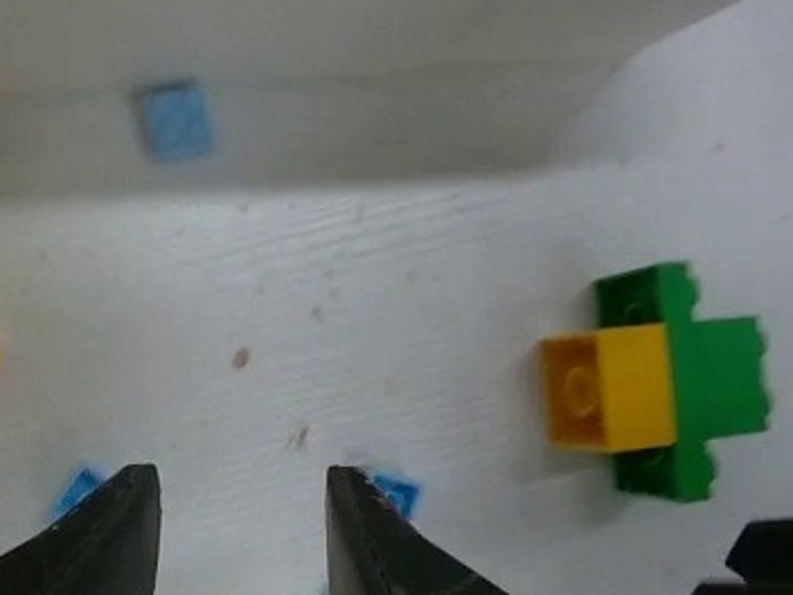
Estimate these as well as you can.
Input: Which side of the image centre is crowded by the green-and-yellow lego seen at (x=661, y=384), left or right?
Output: right
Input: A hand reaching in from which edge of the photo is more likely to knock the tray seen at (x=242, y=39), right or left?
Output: left
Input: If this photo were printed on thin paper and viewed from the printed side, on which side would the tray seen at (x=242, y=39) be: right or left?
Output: left
